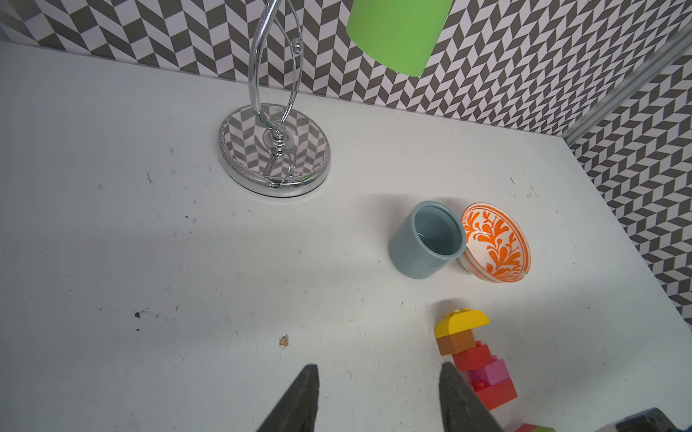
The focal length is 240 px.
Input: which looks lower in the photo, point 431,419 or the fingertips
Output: point 431,419
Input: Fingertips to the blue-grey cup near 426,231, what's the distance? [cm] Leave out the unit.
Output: 26.1
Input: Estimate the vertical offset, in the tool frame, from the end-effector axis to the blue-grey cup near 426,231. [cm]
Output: down 6.3
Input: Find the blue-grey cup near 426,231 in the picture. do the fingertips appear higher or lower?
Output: lower
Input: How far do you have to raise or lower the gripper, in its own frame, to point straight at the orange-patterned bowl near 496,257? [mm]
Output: down 113
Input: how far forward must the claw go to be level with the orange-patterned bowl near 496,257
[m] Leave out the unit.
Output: 0.258
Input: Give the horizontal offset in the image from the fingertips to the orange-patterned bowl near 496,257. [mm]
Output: right 199
